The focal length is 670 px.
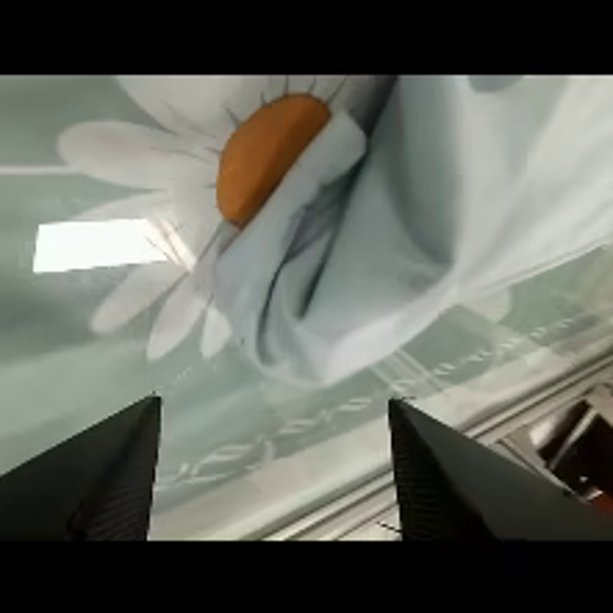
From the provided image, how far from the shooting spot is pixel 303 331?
8.56 inches

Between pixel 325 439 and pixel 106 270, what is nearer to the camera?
pixel 106 270

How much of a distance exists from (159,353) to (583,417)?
54.3cm

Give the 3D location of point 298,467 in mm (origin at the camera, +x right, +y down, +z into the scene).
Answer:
(-4, 74, 303)

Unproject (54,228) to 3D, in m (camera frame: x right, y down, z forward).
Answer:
(-0.054, -0.017, 0.140)

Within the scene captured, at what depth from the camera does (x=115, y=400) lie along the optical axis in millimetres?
187

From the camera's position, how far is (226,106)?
0.503 feet

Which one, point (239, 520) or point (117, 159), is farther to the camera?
point (239, 520)

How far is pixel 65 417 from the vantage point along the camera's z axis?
177 mm

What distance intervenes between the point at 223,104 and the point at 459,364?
0.246 meters

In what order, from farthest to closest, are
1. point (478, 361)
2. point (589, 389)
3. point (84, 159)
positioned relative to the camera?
point (589, 389), point (478, 361), point (84, 159)

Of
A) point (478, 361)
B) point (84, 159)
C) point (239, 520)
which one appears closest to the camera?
point (84, 159)

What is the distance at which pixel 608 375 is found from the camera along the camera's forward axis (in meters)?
0.592

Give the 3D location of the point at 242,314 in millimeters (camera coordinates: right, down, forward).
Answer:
(-19, 3, 201)

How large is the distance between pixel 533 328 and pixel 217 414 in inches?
9.80

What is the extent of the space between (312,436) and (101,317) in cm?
14.9

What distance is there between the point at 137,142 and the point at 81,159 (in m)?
0.013

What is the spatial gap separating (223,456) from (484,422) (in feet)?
0.862

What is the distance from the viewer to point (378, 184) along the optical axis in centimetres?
19.9

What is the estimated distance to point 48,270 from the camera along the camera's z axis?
0.146 metres

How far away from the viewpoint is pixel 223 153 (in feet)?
0.523

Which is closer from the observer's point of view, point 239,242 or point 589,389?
point 239,242

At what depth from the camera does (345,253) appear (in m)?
0.209
